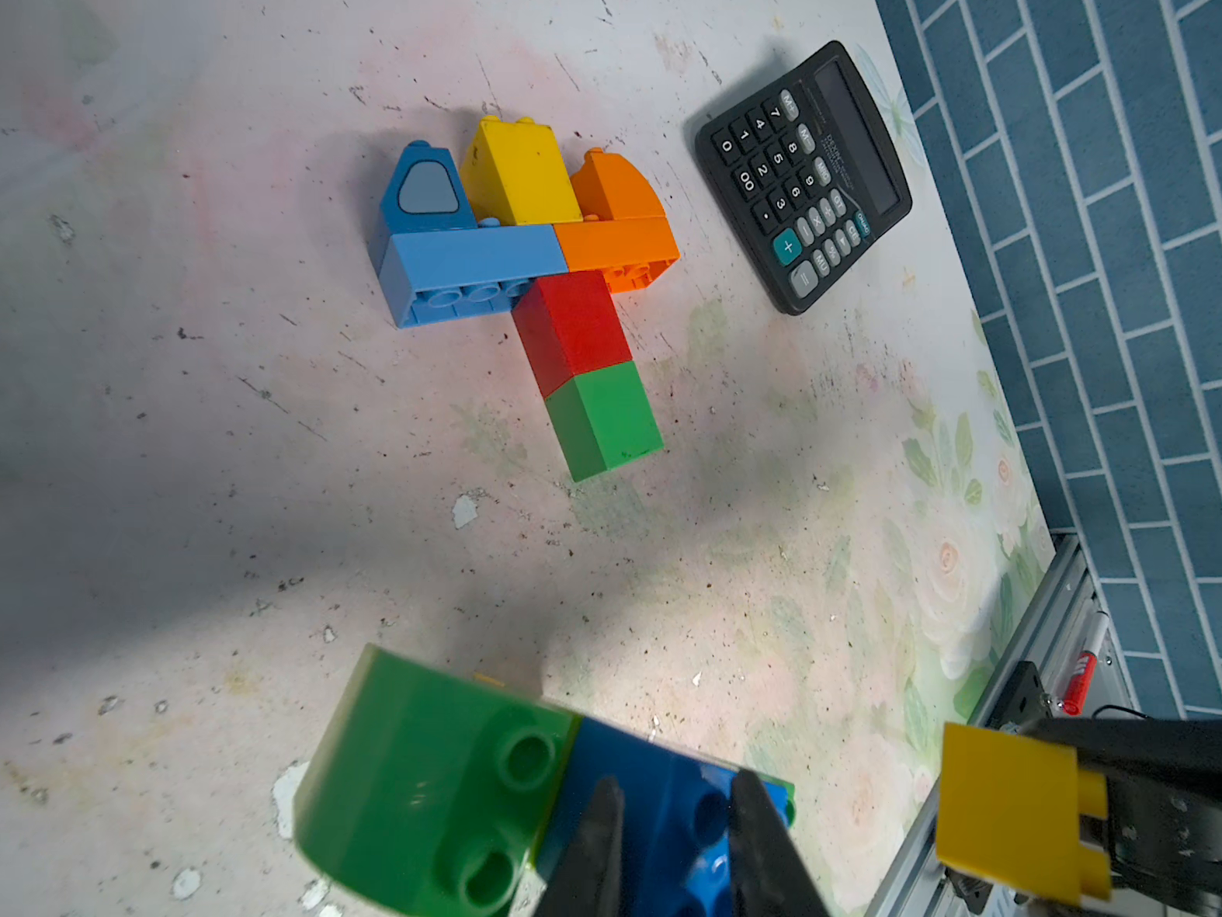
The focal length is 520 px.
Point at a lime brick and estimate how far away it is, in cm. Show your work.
Pixel: (597, 407)
Opposite edges: (557, 435), (648, 402)
Apparent size = √((648 − 557)² + (435 − 402)²) = 97 px
True size ≈ 4.2 cm
Distance from the camera = focal length × true size ÷ apparent size = 520 × 4.2 ÷ 97 = 22.5 cm
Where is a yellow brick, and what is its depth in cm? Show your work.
Pixel: (515, 174)
Opposite edges: (517, 122), (522, 224)
Apparent size = √((522 − 517)² + (224 − 122)²) = 102 px
True size ≈ 4.1 cm
Distance from the camera = focal length × true size ÷ apparent size = 520 × 4.1 ÷ 102 = 20.9 cm
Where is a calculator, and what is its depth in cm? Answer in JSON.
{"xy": [799, 164], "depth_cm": 33.8}
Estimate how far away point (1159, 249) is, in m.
0.463
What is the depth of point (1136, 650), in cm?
59.9
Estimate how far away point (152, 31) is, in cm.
17.1
